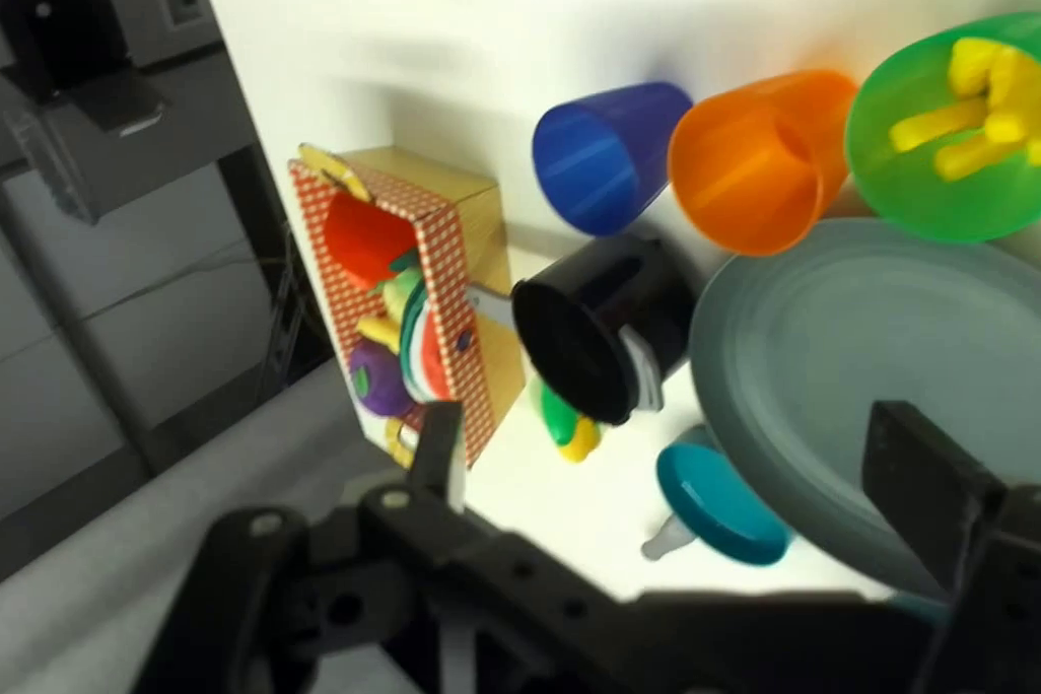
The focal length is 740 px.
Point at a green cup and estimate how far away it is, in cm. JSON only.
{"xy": [972, 210], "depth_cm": 29.2}
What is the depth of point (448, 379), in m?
0.635
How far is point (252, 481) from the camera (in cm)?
155.9
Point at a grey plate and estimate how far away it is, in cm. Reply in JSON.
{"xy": [873, 317], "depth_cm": 42.4}
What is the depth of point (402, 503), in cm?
11.5
